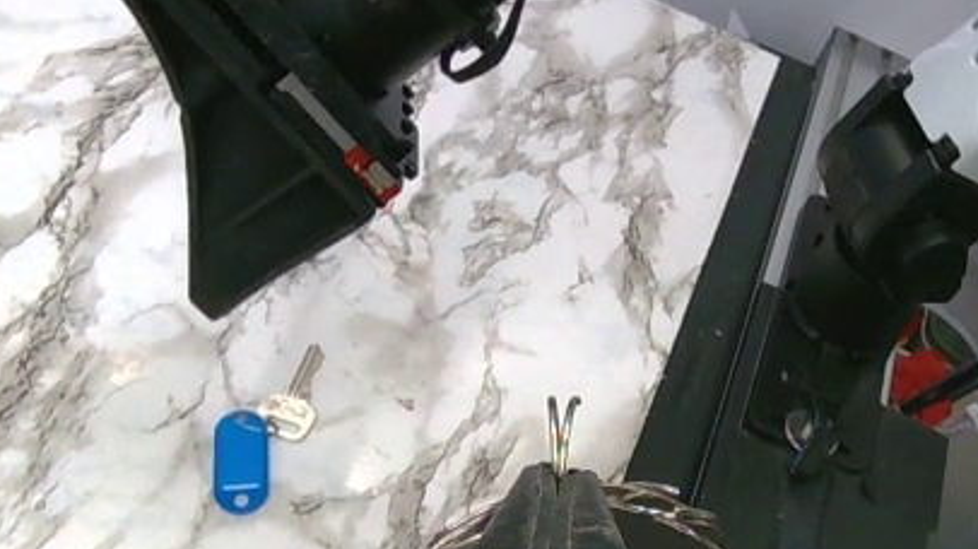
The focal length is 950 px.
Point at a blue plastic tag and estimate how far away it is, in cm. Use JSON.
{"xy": [244, 432], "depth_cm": 40.1}
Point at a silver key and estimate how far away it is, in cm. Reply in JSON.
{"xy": [287, 410], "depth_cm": 42.5}
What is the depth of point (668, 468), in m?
0.468
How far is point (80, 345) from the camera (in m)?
0.414
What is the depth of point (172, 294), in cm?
44.2
